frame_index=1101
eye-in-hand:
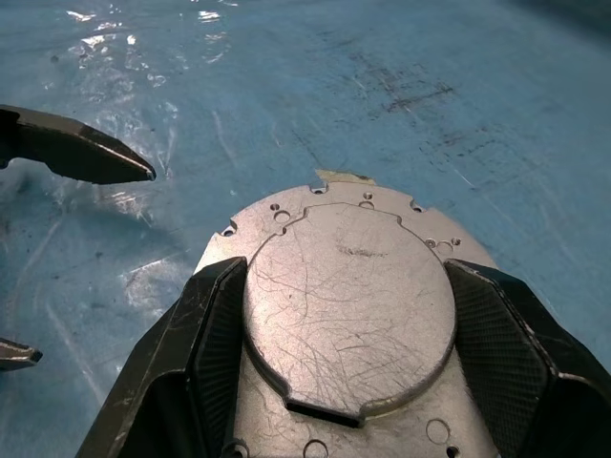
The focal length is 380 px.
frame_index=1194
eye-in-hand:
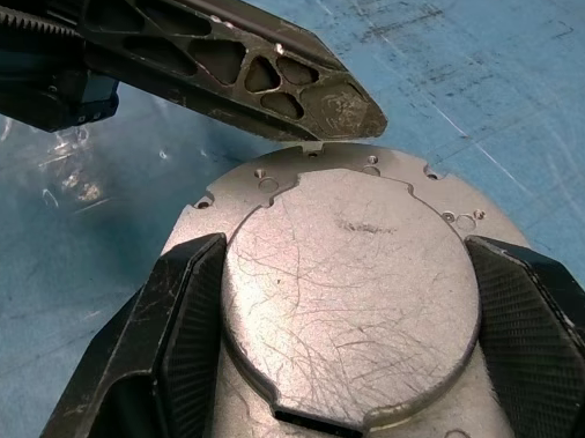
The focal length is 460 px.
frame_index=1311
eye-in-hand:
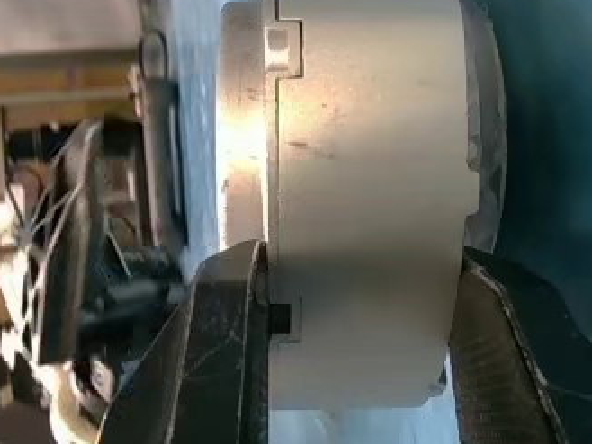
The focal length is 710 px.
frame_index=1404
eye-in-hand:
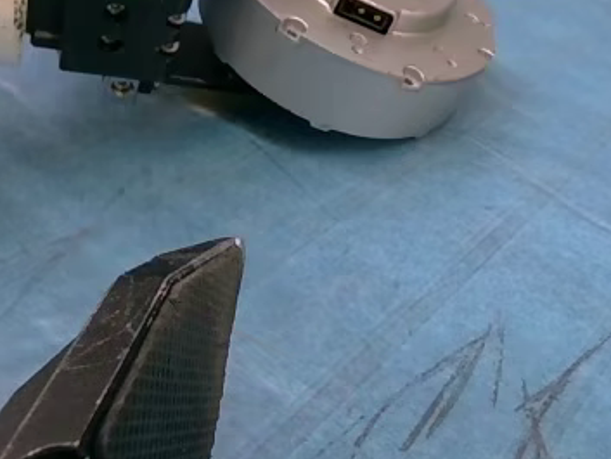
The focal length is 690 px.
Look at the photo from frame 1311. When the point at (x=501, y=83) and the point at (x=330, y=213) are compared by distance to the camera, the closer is the point at (x=330, y=213).
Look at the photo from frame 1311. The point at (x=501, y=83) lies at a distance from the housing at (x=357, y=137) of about 1.5 inches.
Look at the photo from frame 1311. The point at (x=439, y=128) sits 3.5 inches from the camera.
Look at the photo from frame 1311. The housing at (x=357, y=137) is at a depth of 3.5 inches.
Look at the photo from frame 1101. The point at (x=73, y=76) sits 10.0 inches from the camera.
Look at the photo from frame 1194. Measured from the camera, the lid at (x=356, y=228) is 4.0 inches away.
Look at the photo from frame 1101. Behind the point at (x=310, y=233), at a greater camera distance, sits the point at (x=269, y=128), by 4.5 inches.
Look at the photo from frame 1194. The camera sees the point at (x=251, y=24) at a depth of 3.8 inches.
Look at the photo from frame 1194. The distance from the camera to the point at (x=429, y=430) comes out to 3.2 inches.
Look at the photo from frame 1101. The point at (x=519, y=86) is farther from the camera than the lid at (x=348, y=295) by 6.8 inches.
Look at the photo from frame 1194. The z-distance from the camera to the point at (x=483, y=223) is 4.3 inches.
